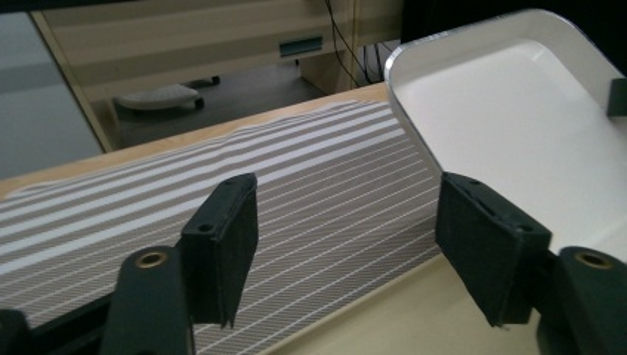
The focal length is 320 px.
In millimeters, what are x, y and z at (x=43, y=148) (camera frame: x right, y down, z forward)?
(-988, -105, 1160)

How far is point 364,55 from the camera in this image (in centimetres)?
165.4

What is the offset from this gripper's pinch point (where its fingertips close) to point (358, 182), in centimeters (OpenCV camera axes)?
(3.3, -0.2, 19.5)

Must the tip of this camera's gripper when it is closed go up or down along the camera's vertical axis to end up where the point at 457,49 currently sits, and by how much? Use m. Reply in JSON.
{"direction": "up", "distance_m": 0.093}

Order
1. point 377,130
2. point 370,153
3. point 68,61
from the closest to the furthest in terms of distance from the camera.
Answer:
point 370,153
point 377,130
point 68,61

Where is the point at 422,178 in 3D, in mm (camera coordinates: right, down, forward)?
(104, 1, 311)

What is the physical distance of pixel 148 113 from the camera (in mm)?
1764

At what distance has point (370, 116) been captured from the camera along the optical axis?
0.409m

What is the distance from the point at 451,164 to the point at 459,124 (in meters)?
0.029

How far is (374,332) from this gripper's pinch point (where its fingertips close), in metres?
0.120

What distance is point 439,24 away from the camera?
4.094 ft

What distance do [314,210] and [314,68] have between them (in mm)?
1767

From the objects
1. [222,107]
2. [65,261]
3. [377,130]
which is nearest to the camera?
[65,261]

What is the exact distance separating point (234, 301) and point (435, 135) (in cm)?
15.8

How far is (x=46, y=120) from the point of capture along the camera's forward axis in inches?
43.91

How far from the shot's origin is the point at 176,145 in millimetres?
409

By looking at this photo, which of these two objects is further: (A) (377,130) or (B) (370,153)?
(A) (377,130)

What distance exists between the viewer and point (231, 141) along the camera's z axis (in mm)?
373

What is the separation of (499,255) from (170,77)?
1.400m

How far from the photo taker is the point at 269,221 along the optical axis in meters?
0.271

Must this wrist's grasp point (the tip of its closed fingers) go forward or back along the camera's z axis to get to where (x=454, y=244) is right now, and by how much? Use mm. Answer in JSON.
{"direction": "back", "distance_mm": 24}

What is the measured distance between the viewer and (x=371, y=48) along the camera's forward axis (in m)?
1.668

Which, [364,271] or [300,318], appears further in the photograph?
[364,271]

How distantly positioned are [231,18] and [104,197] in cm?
112.8

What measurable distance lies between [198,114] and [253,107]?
29.7 centimetres

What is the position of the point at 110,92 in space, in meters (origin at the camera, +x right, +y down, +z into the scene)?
(-0.766, -0.319, 1.194)
